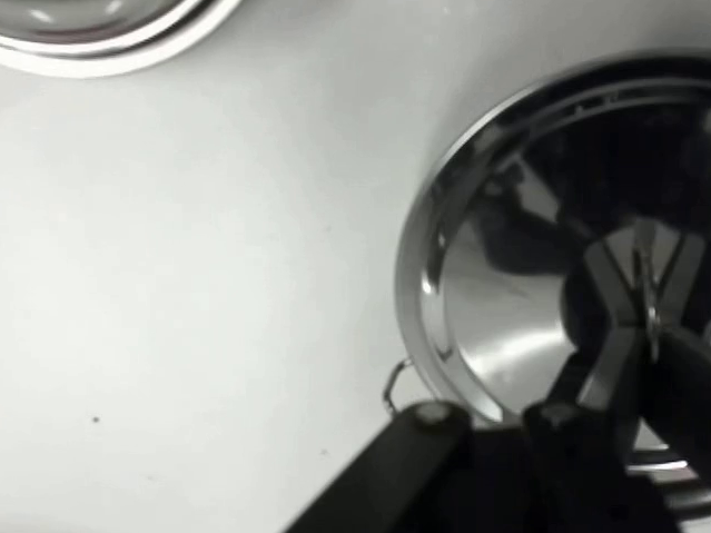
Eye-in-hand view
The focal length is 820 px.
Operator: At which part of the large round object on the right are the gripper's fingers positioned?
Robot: Its central handle
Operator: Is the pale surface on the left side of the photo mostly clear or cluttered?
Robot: The pale surface is mostly clear.
Operator: Checking: how far is pixel (292, 470) from pixel (69, 169) in meters? Answer in JSON.
Robot: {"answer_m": 0.102}
Operator: I'm wondering how far pixel (549, 57) is from pixel (229, 269). Use meters. Answer in JSON.
Robot: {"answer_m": 0.100}
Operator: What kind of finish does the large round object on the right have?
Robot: Shiny and mirror-like
Operator: Range to the lid at (661, 190) in meters? Answer in JSON.
Robot: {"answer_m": 0.175}
Operator: How far apart, point to point, are pixel (138, 142) and the lid at (661, 190) in meters? Answer in JSON.
Robot: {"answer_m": 0.129}
